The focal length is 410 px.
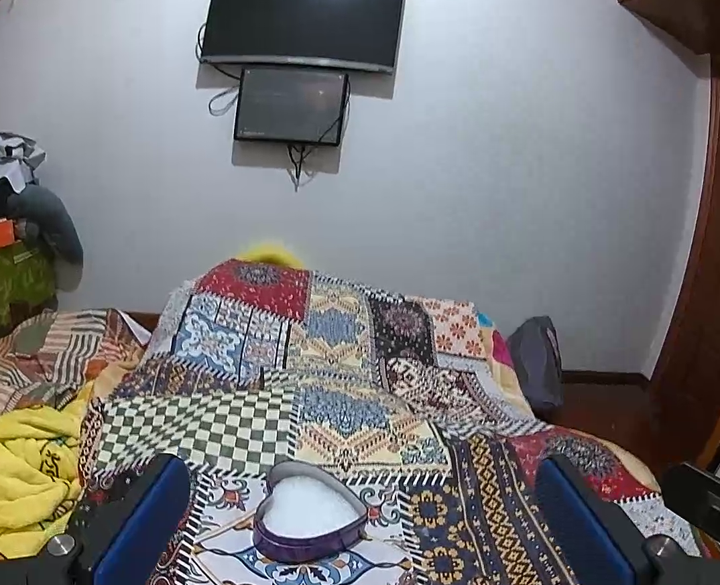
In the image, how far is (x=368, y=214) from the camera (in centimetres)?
161.6

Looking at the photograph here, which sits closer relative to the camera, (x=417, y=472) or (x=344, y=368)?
(x=417, y=472)

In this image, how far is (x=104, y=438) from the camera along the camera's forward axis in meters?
0.403

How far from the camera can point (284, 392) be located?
508 millimetres

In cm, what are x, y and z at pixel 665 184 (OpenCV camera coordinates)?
(156.3, -61.3, 165.0)

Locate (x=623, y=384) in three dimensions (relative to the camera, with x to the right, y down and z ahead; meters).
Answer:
(1.509, 0.481, 1.959)

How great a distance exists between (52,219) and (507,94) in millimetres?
1903

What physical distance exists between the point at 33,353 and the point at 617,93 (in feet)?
8.037

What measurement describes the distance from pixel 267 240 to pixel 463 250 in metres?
0.807

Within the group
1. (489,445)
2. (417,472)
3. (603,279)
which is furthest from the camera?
(603,279)

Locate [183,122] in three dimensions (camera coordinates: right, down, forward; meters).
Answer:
(-0.689, -0.687, 1.427)

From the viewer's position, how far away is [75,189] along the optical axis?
1430 mm

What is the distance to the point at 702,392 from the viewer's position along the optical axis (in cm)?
142.9

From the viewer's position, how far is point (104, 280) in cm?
157.5

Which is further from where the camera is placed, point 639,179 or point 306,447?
point 639,179

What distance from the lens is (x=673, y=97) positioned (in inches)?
59.44

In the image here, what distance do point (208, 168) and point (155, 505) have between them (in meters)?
1.606

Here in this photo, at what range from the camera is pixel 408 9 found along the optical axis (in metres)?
1.362

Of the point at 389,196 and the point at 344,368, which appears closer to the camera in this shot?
the point at 344,368

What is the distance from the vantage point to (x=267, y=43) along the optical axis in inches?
51.43

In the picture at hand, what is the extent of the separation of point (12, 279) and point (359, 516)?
158.2cm

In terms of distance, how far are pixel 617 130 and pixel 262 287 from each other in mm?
1748

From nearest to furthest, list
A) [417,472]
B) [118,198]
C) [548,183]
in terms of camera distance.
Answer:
[417,472]
[118,198]
[548,183]
